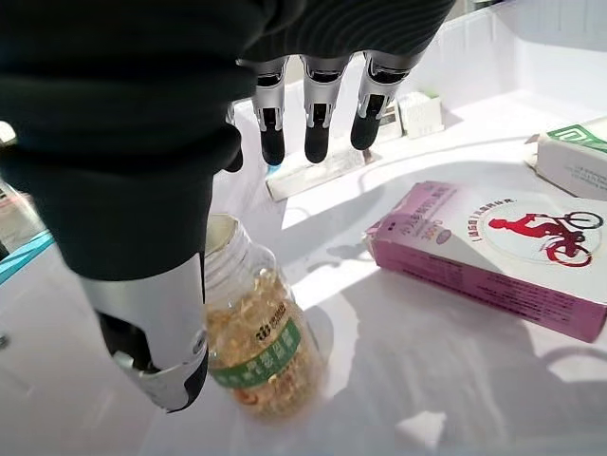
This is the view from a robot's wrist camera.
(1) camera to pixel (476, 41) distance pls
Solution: 35.3 cm, roughly.
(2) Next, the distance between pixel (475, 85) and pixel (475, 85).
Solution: I get 0.1 cm.
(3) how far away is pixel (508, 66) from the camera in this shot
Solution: Its depth is about 35.6 cm.
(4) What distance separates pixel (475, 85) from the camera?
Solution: It's about 37.0 cm away.
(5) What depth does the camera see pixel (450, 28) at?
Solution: Estimated at 35.4 cm.
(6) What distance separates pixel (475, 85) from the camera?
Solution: Depth: 37.0 cm.
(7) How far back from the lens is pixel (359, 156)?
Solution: It's 34.2 cm away.
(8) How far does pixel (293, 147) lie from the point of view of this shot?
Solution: Looks like 43.5 cm.
